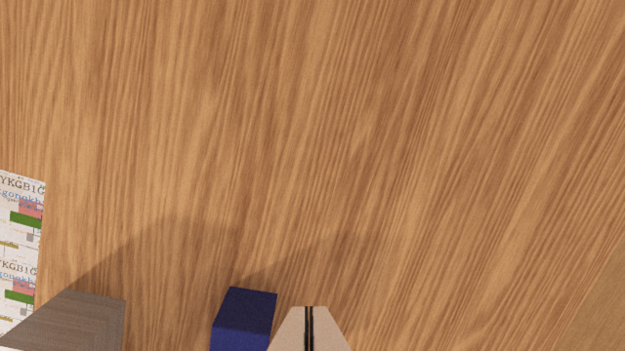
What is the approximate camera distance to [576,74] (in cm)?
23.5

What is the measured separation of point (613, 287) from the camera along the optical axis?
107.0 centimetres

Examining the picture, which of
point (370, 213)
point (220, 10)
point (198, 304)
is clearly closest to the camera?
point (220, 10)

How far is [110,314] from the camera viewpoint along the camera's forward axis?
269 millimetres

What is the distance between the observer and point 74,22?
226mm

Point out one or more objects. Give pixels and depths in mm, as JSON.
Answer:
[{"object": "block", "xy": [243, 321], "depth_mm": 244}]

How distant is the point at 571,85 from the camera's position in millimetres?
237

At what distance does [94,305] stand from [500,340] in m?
0.402

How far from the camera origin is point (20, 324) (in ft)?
0.787

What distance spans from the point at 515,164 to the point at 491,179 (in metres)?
0.023

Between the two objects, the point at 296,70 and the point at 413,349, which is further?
the point at 413,349

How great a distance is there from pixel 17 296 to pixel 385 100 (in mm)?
398

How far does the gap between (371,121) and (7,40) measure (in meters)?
0.296

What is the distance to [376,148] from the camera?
250mm

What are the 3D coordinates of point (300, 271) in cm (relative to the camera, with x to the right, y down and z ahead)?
(-1.2, 9.2, 28.0)

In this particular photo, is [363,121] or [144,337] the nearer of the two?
[363,121]

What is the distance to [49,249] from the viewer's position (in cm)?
27.5

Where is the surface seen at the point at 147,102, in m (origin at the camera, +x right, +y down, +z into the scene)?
(-0.136, -0.060, 0.241)
